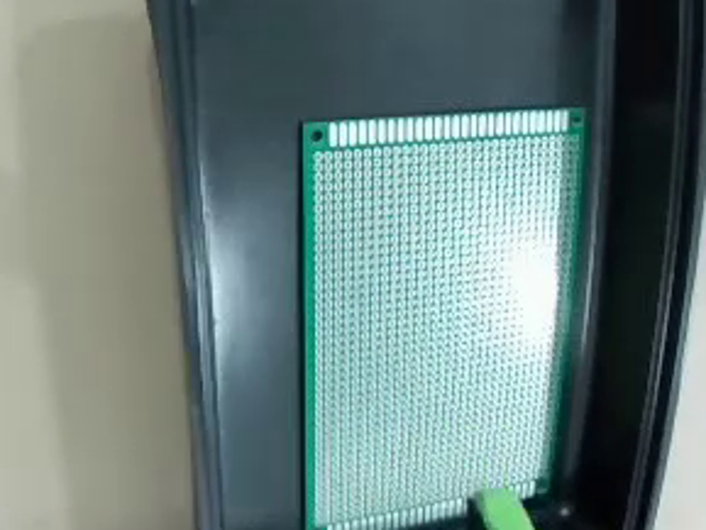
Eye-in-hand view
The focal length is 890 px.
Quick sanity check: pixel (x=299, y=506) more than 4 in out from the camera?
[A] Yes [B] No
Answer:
A
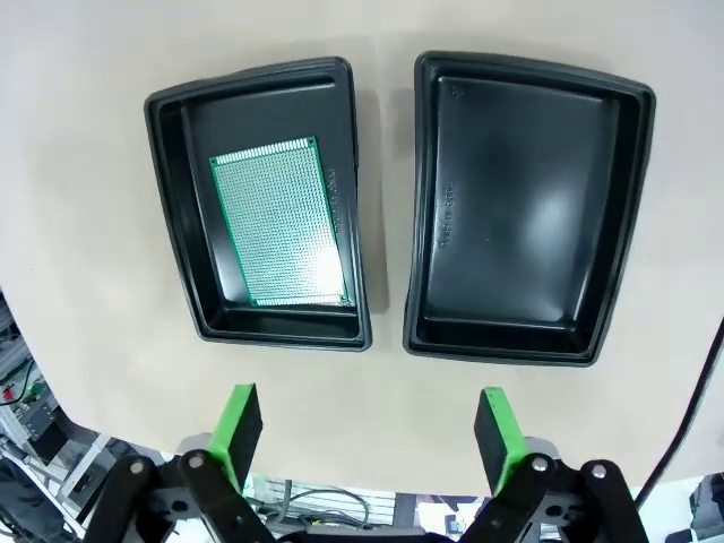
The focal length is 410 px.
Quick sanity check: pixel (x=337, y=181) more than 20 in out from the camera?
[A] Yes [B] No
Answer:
B
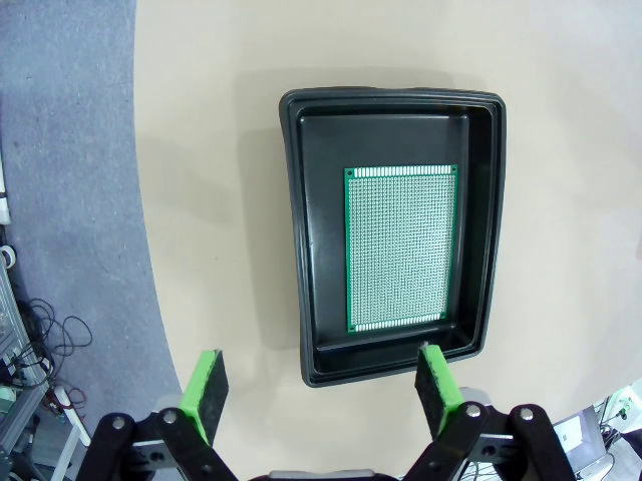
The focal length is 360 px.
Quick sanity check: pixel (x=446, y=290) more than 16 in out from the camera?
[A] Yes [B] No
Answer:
B
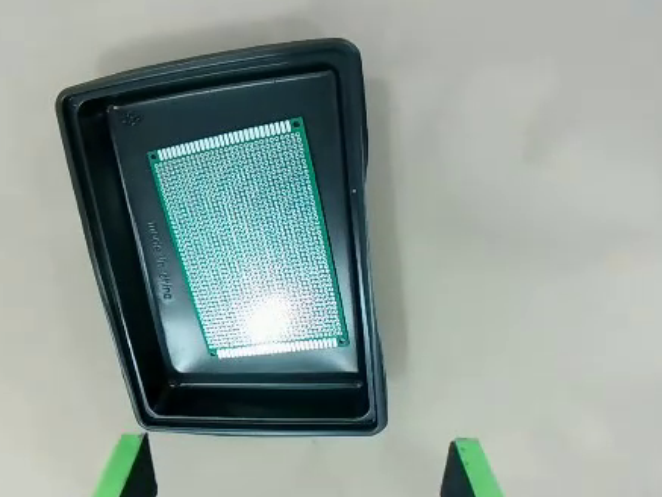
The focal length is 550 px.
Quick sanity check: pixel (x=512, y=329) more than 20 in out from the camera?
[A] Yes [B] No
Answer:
B
